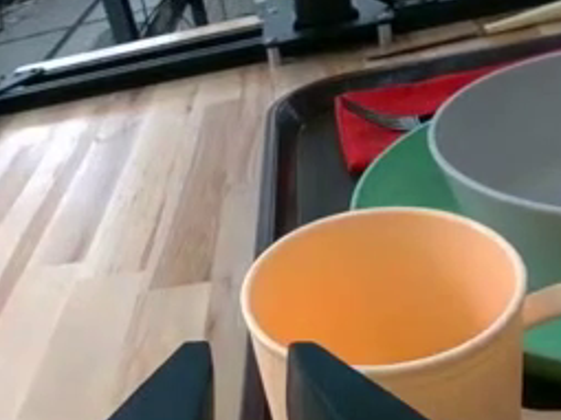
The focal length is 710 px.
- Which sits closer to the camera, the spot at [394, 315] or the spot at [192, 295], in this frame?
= spot at [394, 315]
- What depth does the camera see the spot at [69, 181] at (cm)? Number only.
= 56.2
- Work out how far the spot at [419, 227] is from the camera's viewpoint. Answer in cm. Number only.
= 25.0
